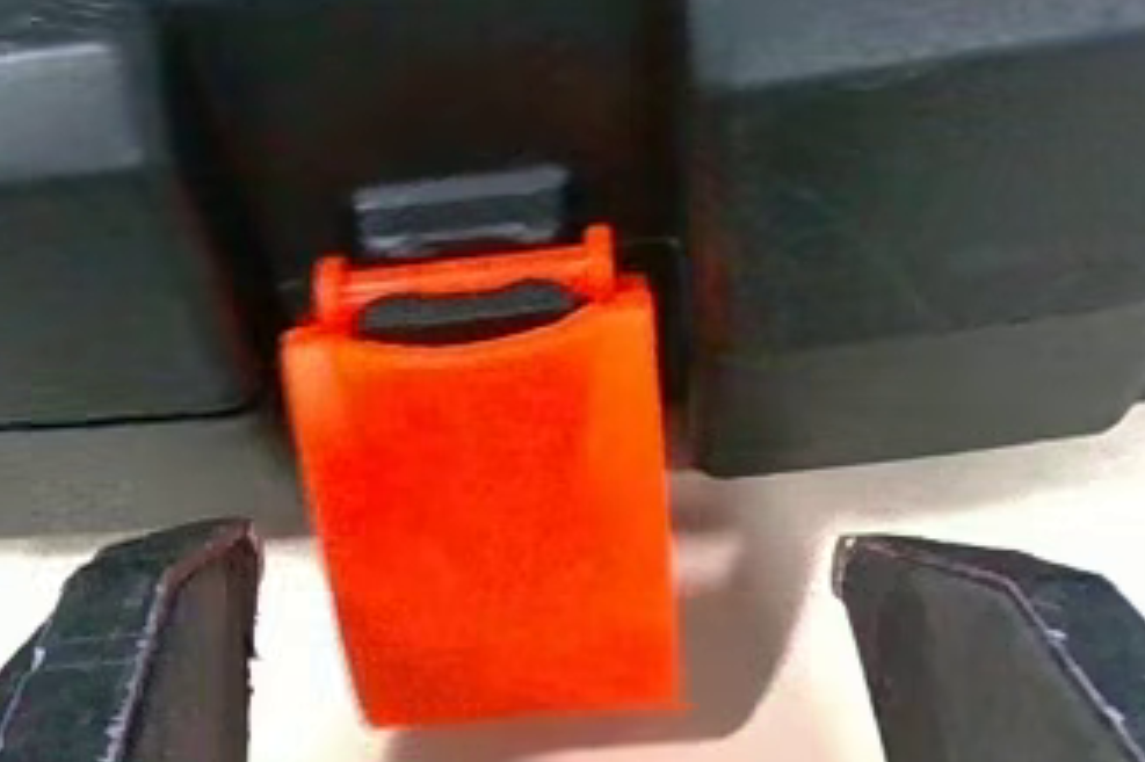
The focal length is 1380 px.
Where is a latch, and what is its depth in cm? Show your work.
Location: (488, 506)
Edges: (310, 506), (666, 465)
Apparent span = √((666 - 310)² + (506 - 465)²) = 358 px
Real span ≈ 2.6 cm
Depth = focal length × real span / apparent span = 1380 × 2.6 / 358 = 10.0 cm
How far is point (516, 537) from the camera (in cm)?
10.3
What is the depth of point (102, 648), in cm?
8.1
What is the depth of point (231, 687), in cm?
10.4
